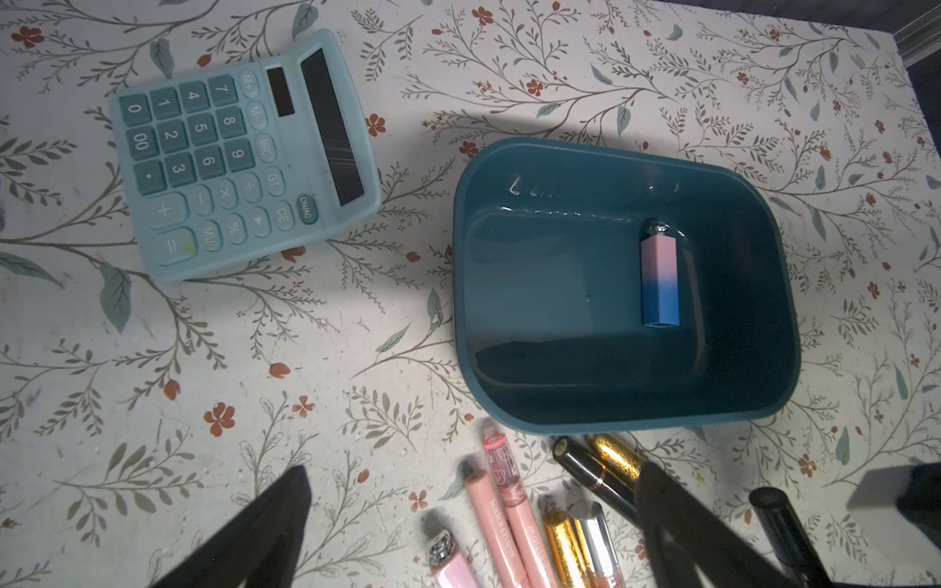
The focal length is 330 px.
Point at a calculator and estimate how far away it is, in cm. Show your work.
Location: (246, 160)
Edge pixels: (125, 193), (365, 121)
Span in pixels = sqrt((365 - 125)^2 + (193 - 121)^2) = 251 px
True span ≈ 14.8 cm
Depth = focal length * true span / span in pixels = 330 * 14.8 / 251 = 19.5 cm
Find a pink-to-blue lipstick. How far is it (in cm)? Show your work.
Location: (658, 248)
Edge pixels: (658, 223), (661, 326)
Span in pixels = sqrt((661 - 658)^2 + (326 - 223)^2) = 103 px
True span ≈ 8.2 cm
Depth = focal length * true span / span in pixels = 330 * 8.2 / 103 = 26.3 cm
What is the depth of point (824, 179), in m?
0.364
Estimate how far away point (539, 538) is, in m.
0.216
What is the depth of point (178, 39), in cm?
22.9
